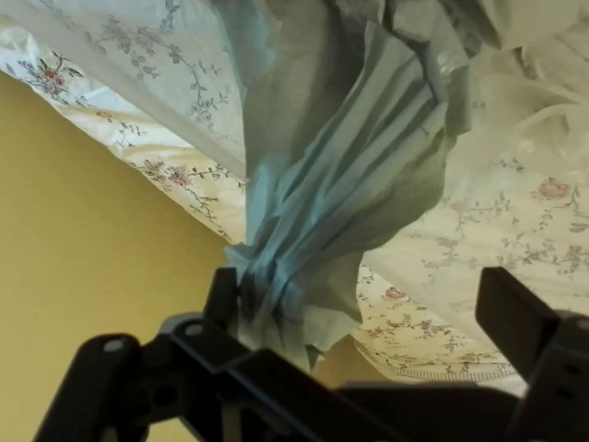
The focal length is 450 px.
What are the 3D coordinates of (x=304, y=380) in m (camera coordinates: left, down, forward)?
(-0.002, 0.032, 0.089)

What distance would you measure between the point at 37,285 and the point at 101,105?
29.9cm

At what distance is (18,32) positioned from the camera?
39.3cm

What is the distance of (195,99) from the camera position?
43.6cm

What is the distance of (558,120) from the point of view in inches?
9.85

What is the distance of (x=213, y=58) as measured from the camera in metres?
0.394

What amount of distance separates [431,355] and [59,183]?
29.43 inches

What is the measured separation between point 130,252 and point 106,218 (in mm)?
66

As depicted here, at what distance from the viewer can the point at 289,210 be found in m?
0.147

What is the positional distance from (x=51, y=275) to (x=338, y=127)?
0.601m

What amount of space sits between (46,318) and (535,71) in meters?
0.629

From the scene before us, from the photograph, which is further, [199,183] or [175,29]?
[199,183]

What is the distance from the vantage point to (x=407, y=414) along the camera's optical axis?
89mm

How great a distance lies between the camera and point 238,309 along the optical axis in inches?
5.87

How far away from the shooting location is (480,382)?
0.948 m

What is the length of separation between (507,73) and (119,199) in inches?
24.14

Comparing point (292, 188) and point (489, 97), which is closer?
point (292, 188)

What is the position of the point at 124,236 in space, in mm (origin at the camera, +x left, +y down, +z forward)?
(271, 24, 706)

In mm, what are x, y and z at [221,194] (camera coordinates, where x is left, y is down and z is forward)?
(93, -34, 570)

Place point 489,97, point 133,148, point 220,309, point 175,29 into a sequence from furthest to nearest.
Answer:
point 133,148
point 175,29
point 489,97
point 220,309

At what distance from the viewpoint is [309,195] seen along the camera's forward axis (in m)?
0.146

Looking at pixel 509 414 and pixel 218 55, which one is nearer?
pixel 509 414

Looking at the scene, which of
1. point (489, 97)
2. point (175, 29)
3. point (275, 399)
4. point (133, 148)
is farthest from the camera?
point (133, 148)
